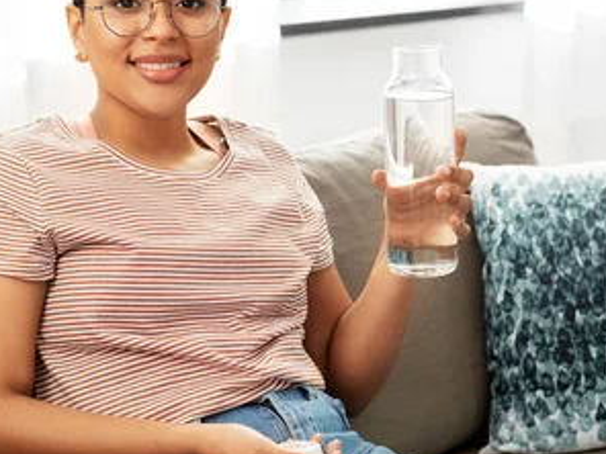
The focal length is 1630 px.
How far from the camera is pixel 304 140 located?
9.62 ft

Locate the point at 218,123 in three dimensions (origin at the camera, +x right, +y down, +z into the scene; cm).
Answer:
(-11, -13, 203)

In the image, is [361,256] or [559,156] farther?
[559,156]

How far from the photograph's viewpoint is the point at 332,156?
2260mm

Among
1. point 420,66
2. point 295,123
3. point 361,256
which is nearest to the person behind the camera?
point 420,66

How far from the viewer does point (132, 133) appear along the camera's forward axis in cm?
186

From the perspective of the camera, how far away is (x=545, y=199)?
2.22m

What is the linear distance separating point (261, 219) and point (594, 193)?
0.56 meters

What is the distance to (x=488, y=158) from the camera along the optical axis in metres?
2.38

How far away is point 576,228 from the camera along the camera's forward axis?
220cm

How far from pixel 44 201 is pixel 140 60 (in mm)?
193

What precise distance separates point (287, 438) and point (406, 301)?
0.26m

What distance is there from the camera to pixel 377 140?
2346mm

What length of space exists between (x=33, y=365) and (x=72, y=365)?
1.6 inches

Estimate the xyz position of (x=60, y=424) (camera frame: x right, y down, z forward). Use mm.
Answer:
(-251, 204, 1676)

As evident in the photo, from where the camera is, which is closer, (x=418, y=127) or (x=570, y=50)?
(x=418, y=127)

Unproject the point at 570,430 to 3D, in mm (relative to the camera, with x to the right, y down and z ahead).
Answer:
(354, 270, 2176)

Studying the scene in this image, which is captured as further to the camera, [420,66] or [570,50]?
[570,50]

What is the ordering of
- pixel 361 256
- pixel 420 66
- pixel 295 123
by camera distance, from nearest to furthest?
pixel 420 66, pixel 361 256, pixel 295 123

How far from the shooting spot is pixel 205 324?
1803 mm

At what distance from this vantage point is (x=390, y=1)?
3.11 meters

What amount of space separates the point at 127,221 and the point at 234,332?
0.17m

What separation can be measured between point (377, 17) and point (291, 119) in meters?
0.26
